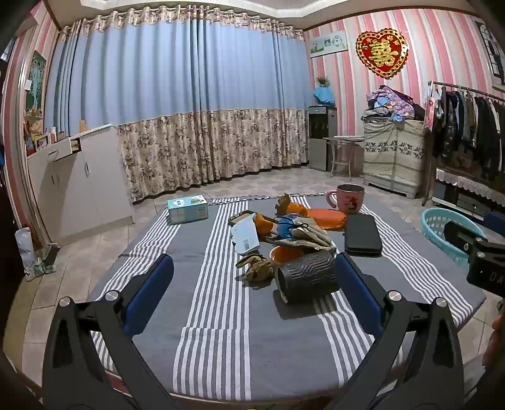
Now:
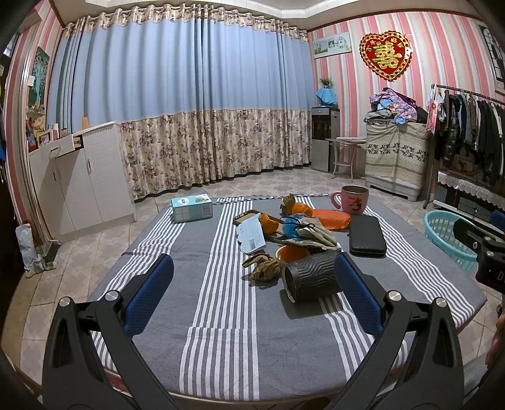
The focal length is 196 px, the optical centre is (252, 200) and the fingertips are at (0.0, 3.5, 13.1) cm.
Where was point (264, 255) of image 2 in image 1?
[257, 255]
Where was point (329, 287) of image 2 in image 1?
[324, 287]
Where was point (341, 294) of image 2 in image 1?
[335, 294]
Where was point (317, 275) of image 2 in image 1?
[309, 276]
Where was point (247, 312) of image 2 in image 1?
[240, 313]
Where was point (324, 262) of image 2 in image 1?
[317, 263]
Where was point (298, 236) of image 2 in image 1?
[292, 236]
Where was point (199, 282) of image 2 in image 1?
[193, 283]
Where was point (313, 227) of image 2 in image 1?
[307, 227]
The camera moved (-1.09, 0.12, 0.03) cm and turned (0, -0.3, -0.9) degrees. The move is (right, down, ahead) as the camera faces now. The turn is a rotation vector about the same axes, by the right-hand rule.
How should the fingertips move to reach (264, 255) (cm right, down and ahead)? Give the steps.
Match in image 1: (257, 255)
Lens distortion: small
Corrected for the turn = (257, 255) rotated by (0, 0.3, 0.9) degrees = (257, 255)
Parallax in x = 257 - 264 = -7 px, too small to triangulate
Estimated depth ≈ 30.6 cm
Right of the camera ≈ 1.9 cm
Down from the camera ≈ 8.8 cm
From the fingertips = (right, down, depth) - fingertips = (1.9, 8.8, 30.6) - (0.0, 3.5, 13.1) = (1.9, 5.3, 17.5) cm
If I closed now, would that point be between the fingertips? no
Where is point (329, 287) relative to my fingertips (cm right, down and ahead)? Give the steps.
Match in image 1: (324, 287)
Lens distortion: too large to triangulate
Estimated depth ≈ 22.2 cm
Right of the camera ≈ 10.0 cm
Down from the camera ≈ 11.2 cm
From the fingertips = (right, down, depth) - fingertips = (10.0, 11.2, 22.2) - (0.0, 3.5, 13.1) = (10.0, 7.7, 9.1) cm
If I closed now, would that point be between the fingertips? no
